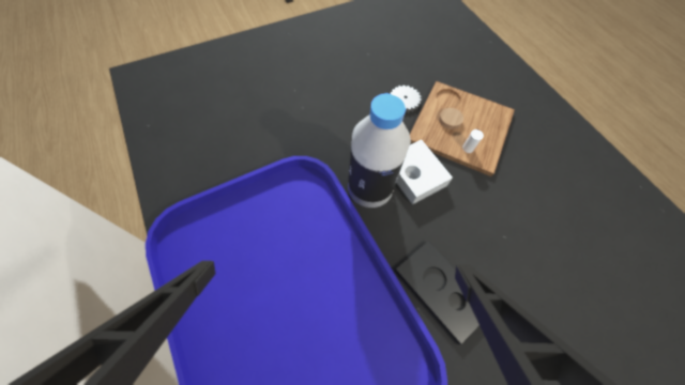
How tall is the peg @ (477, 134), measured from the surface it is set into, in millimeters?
30mm
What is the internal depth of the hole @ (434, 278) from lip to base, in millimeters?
4mm
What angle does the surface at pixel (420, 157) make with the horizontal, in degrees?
0°
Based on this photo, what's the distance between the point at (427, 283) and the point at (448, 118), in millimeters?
233mm
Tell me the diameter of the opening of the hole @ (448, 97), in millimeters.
37mm
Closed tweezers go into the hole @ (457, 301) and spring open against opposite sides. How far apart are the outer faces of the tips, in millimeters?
19mm
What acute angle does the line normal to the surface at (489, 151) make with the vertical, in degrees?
0°
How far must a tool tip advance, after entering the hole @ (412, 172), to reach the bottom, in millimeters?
19mm
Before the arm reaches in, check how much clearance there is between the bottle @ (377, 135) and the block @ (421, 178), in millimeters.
4mm
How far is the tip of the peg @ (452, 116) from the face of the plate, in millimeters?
9mm
